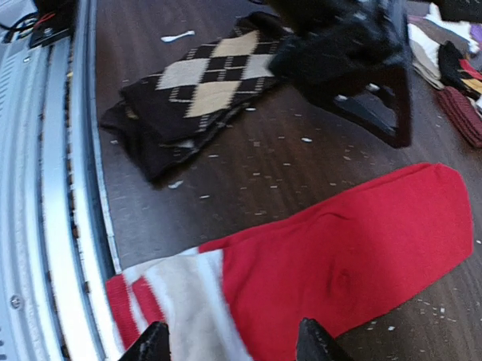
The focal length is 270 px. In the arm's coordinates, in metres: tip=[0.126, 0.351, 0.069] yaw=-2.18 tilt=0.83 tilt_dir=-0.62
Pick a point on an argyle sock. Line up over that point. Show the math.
Argyle sock: at (172, 111)
Where the gripper would land: (233, 324)
Offset right in the picture ~ -0.044 m
Offset up in the picture ~ 0.146 m
Picture right, in the arm's axes = (cos(yaw), sin(yaw)) = (cos(-2.18), sin(-2.18)) = (-0.572, -0.820)
Picture up, in the arm's axes = (-sin(yaw), cos(yaw)) = (0.820, -0.572)
Move = offset right * picture right + offset up * picture up = -0.044 * (-0.572, -0.820) + 0.146 * (0.820, -0.572) = (0.145, -0.047) m
Target = tip + move = (0.126, 0.351) + (0.145, -0.047) = (0.271, 0.304) m
Length of the move = sqrt(0.145**2 + (-0.047)**2) = 0.152 m
Lined up to begin with (within 0.02 m)? 0.152 >= 0.02, so no
